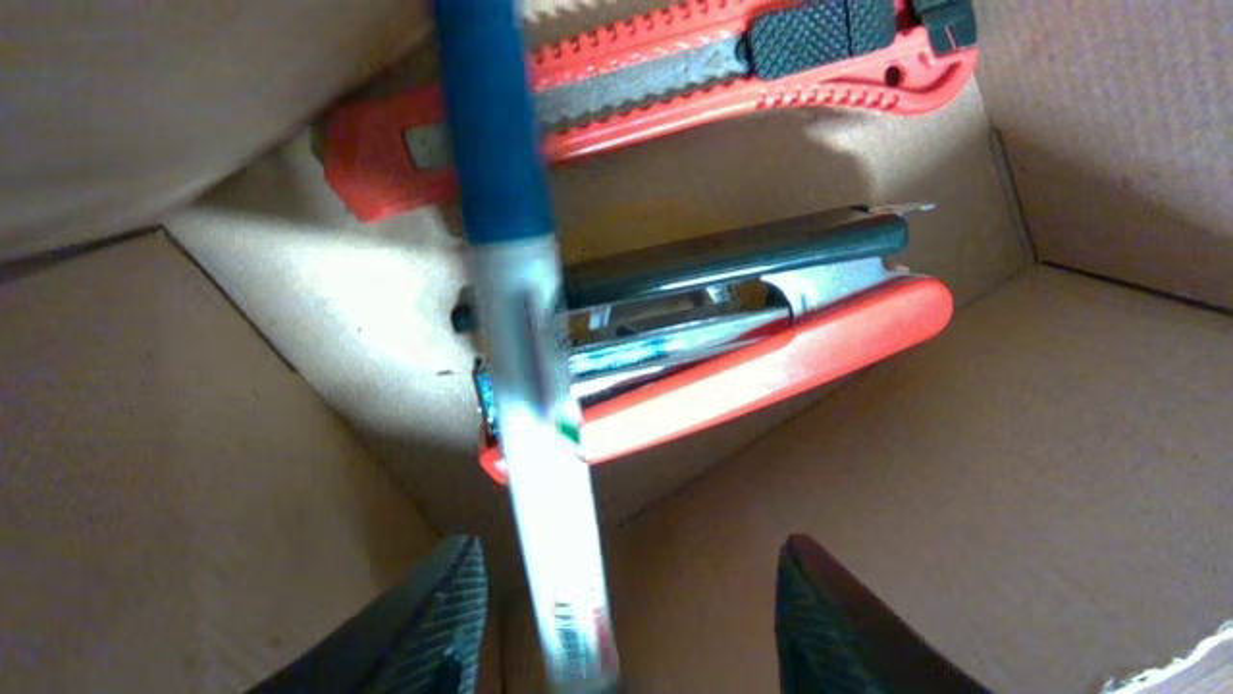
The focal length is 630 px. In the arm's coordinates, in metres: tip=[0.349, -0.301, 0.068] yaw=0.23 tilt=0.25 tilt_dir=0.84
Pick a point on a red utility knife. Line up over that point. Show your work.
Red utility knife: at (655, 78)
Where the gripper would land: (600, 521)
Offset right in the image ≈ 0.022 m
Offset up in the image ≈ 0.075 m
Image right, in the arm's axes = (cos(yaw), sin(yaw)) = (cos(0.23), sin(0.23)) = (0.974, 0.228)
Image up, in the arm's axes = (-sin(yaw), cos(yaw)) = (-0.228, 0.974)
Move = offset right × image right + offset up × image up = 0.022 × (0.974, 0.228) + 0.075 × (-0.228, 0.974) = (0.004, 0.078) m
Goal = tip + move = (0.349, -0.301) + (0.004, 0.078) = (0.353, -0.223) m
Length of the move = √(0.004² + 0.078²) = 0.078 m
Lined up to begin with (within 0.02 m)? 0.078 ≥ 0.02, so no
